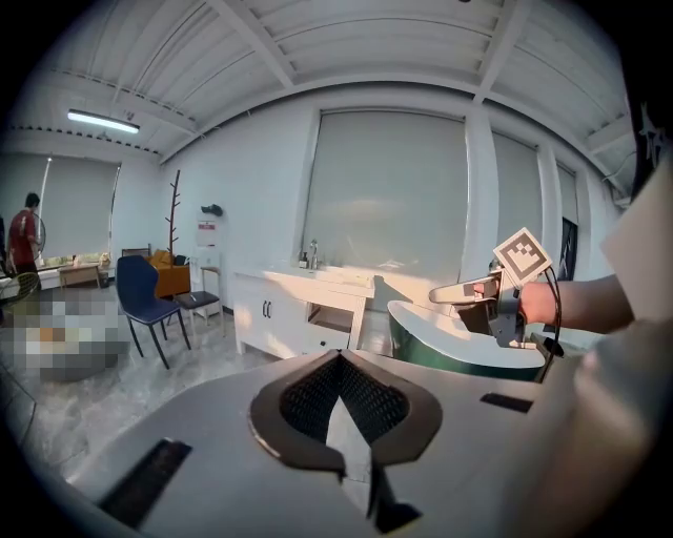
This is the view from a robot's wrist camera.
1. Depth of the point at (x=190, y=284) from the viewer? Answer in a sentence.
The depth is 1.64 metres.
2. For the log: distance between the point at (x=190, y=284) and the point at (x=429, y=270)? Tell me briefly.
Straight line: 2.79 metres.
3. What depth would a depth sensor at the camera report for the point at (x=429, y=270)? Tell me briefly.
1.34 metres, roughly.
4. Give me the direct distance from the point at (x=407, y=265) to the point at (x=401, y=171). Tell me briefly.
Close to 0.92 metres.
